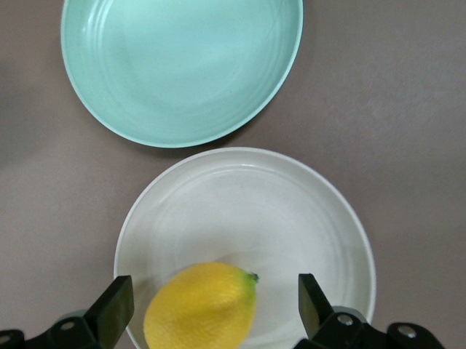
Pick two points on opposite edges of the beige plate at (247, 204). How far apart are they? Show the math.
Real size: about 19.1 cm
Opposite edges: (116, 247), (370, 247)
Apparent size = 370 - 116 = 254 px
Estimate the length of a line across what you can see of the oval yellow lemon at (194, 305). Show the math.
Real size: about 7.1 cm
Opposite edges: (148, 305), (255, 305)
Apparent size = 255 - 148 = 107 px
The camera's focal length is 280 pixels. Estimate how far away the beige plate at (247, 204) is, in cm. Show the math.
Distance = focal length * real size / apparent size = 280 * 19.1 / 254 = 21.1 cm
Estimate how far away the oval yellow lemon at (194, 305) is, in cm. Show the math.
Distance = focal length * real size / apparent size = 280 * 7.1 / 107 = 18.6 cm
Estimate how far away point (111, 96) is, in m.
0.242
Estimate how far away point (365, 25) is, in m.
0.226
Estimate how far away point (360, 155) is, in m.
0.223
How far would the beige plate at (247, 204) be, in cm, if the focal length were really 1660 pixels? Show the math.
Distance = focal length * real size / apparent size = 1660 * 19.1 / 254 = 124.8 cm
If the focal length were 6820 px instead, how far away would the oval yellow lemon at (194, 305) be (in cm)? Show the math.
Distance = focal length * real size / apparent size = 6820 * 7.1 / 107 = 452.5 cm
